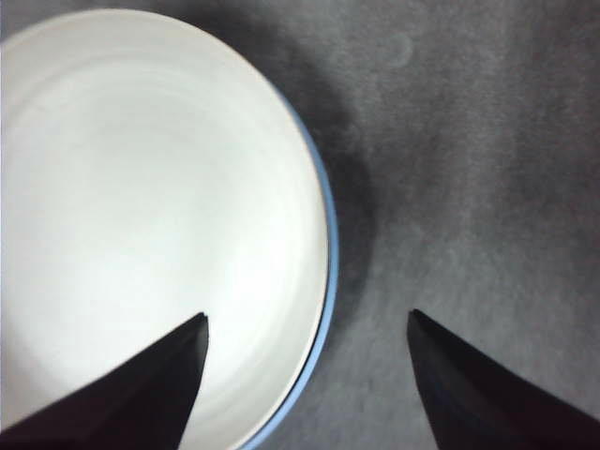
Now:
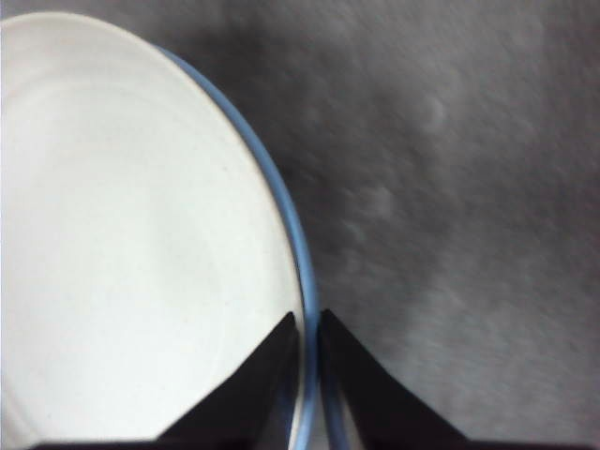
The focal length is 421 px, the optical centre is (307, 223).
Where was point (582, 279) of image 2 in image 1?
[540, 206]
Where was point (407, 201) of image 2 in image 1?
[376, 138]
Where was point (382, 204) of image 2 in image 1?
[353, 142]
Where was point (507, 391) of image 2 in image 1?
[469, 314]
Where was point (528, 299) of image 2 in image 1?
[489, 227]
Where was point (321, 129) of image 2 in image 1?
[292, 69]
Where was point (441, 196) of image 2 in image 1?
[408, 132]
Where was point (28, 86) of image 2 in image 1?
out of view
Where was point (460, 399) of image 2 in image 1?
hidden
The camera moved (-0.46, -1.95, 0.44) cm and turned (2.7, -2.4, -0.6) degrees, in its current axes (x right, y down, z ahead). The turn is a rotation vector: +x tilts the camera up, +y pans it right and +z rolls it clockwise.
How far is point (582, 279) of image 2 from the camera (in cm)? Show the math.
In image 1: (540, 206)
Lens distortion: small
Without the rotation = (540, 206) rotated by (-2.7, 2.4, 0.6) degrees = (563, 228)
Shift in y = 228 − 279 = -51 px
Pixels from centre = 228 − 223 = 5 px
Depth = (focal length × move down − pixels from centre × move ahead) ÷ shift = (421 × (-1.95) − 5 × 0.44) ÷ (-51) = (-820.95 − 2.2) ÷ (-51) = -823.15 ÷ (-51) = 16.1 cm
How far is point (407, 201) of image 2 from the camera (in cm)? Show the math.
In image 1: (376, 138)
Lens distortion: small
Without the rotation = (376, 138) rotated by (-2.7, 2.4, 0.6) degrees = (394, 159)
Shift in y = 159 − 201 = -42 px
Pixels from centre = 159 − 223 = -64 px
Depth = (focal length × move down − pixels from centre × move ahead) ÷ shift = (421 × (-1.95) − (-64) × 0.44) ÷ (-42) = (-820.95 − (-28.16)) ÷ (-42) = -792.79 ÷ (-42) = 18.9 cm
